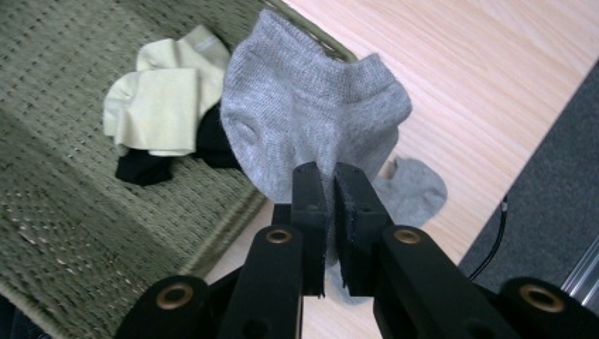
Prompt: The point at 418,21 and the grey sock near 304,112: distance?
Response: 29.9 centimeters.

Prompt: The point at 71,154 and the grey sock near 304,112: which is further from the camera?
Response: The point at 71,154.

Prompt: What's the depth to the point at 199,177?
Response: 31.1 centimeters.

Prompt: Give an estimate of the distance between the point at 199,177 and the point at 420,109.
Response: 23.8 centimeters.

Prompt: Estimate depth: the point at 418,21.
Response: 32.8 centimeters.

